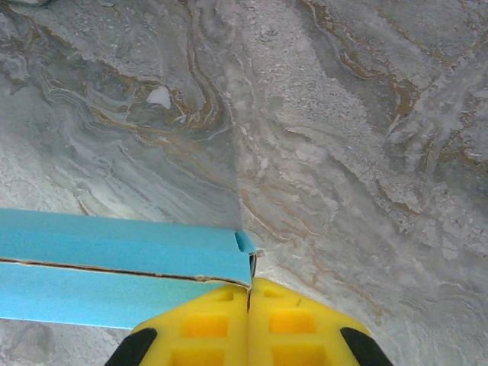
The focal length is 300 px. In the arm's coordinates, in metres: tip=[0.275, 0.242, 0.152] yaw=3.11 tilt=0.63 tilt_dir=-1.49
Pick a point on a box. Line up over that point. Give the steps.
Box: at (73, 268)
Going straight down, the gripper lands at: (262, 261)
Offset right in the image: about -0.056 m
Offset up in the image: about 0.008 m, after correcting for the viewing angle (in raw pixels, the point is below the landing spot)
Image right, in the arm's axes = (cos(yaw), sin(yaw)) = (cos(3.11), sin(3.11)) = (-1.000, 0.032)
Image up, in the arm's axes = (-sin(yaw), cos(yaw)) = (-0.032, -1.000)
Move = offset right * image right + offset up * image up = -0.056 * (-1.000, 0.032) + 0.008 * (-0.032, -1.000) = (0.056, -0.010) m
Goal = tip + move = (0.275, 0.242) + (0.056, -0.010) = (0.331, 0.232) m
Distance to move = sqrt(0.056^2 + (-0.010)^2) = 0.057 m
Lined up already (within 0.02 m)? 0.057 >= 0.02, so no
